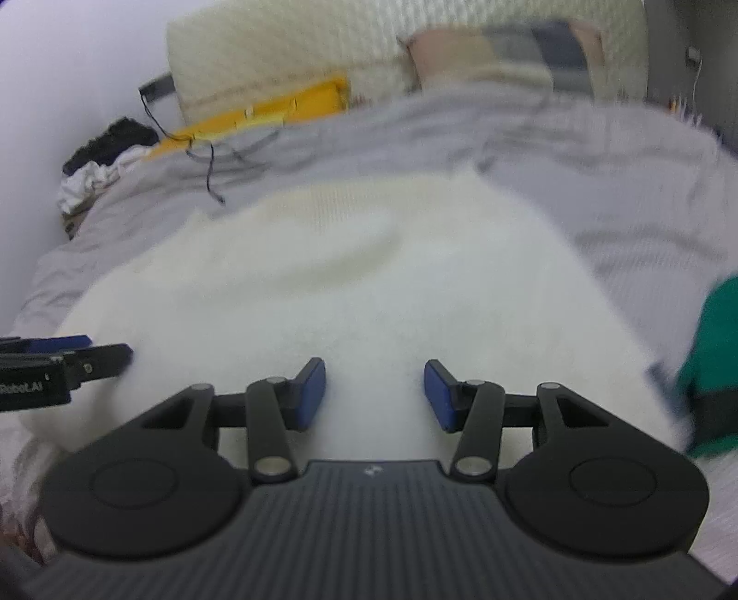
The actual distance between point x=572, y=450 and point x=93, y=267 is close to 63.7 cm.
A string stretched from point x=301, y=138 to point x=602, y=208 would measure 56.1 cm.
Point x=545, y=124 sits 58.5 cm from the camera.
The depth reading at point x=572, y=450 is 5.5 cm.
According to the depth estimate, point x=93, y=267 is 42.8 cm from the camera.
